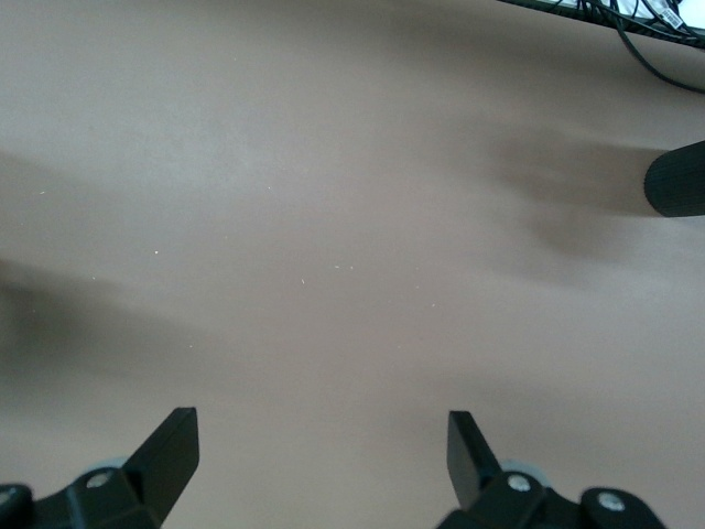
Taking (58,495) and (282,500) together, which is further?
(282,500)

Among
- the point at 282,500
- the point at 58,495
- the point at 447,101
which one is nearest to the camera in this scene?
the point at 58,495

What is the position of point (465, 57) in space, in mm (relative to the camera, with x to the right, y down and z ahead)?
(157, -298, 605)

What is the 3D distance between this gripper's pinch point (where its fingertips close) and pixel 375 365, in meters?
0.480

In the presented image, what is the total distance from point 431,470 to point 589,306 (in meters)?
0.340

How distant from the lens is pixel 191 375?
0.639 meters

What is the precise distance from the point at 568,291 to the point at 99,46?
2.527 ft

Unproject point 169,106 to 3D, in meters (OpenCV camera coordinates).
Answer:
(-0.270, -0.232, 0.615)

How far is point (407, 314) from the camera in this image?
0.628 meters

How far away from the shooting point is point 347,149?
0.615 m

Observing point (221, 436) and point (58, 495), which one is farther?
point (221, 436)

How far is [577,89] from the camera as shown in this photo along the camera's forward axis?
0.605 metres

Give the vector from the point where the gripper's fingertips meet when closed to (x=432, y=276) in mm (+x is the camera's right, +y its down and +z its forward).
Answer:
(123, -45, 460)

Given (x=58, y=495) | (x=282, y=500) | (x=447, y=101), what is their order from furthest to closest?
(x=282, y=500)
(x=447, y=101)
(x=58, y=495)

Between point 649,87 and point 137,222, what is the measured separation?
76.7cm

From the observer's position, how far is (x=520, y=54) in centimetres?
60.4

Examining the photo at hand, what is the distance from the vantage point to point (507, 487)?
0.102m

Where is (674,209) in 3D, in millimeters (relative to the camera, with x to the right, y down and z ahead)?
(433, -76, 573)

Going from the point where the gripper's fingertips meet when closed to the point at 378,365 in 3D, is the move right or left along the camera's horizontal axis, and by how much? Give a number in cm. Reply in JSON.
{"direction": "right", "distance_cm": 4.5}

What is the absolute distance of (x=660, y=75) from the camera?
0.601 metres

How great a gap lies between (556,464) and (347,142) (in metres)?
0.573

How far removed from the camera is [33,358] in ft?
2.098

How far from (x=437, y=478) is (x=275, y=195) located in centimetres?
48.9

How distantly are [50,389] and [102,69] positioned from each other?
0.484 m

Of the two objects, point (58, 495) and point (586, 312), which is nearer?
point (58, 495)

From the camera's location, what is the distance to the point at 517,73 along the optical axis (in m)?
0.605

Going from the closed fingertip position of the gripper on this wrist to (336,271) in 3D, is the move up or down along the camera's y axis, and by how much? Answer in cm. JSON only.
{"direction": "up", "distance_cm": 5.2}
